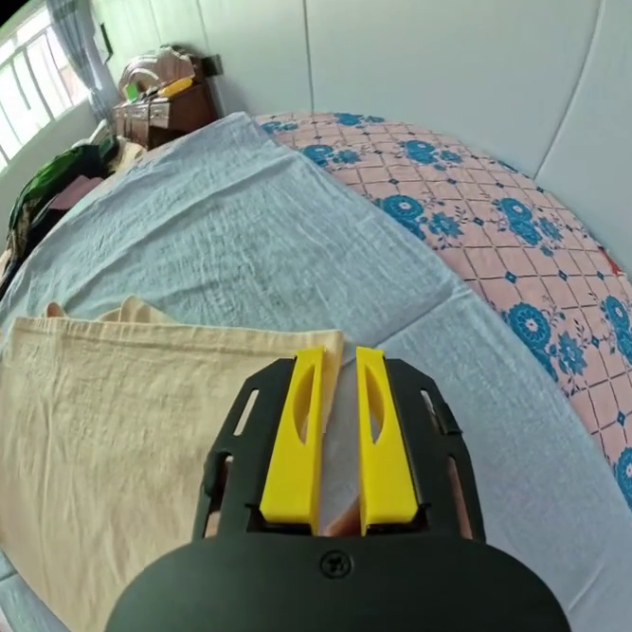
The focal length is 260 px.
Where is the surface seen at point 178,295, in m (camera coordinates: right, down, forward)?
(-0.125, -0.022, 0.226)

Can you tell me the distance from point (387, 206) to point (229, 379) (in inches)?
8.69

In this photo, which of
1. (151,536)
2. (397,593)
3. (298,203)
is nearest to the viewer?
(397,593)

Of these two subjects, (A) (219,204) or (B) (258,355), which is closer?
(B) (258,355)

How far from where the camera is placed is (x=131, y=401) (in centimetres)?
16.8

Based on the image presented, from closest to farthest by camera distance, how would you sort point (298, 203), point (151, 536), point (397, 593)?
1. point (397, 593)
2. point (151, 536)
3. point (298, 203)

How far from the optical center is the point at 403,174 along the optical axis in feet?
0.946

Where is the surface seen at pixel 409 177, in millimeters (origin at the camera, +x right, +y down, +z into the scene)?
(106, -168, 284)

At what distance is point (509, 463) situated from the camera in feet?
0.400

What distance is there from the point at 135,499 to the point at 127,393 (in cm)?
7.9

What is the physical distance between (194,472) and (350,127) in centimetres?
48.5

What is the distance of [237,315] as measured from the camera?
0.675 feet

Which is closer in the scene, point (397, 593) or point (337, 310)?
point (397, 593)

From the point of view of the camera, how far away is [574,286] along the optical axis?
7.45 inches

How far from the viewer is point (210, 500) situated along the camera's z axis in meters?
0.057

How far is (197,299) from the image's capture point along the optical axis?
8.66 inches

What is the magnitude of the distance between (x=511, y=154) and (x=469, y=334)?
339mm

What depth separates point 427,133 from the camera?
1.169 feet

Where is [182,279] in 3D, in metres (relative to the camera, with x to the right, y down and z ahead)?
(-0.125, -0.037, 0.235)

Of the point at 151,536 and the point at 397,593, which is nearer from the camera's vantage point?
the point at 397,593

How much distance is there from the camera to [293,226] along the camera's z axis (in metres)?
0.248

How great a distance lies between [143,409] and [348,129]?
0.453 m

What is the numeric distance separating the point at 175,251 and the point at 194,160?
211 mm
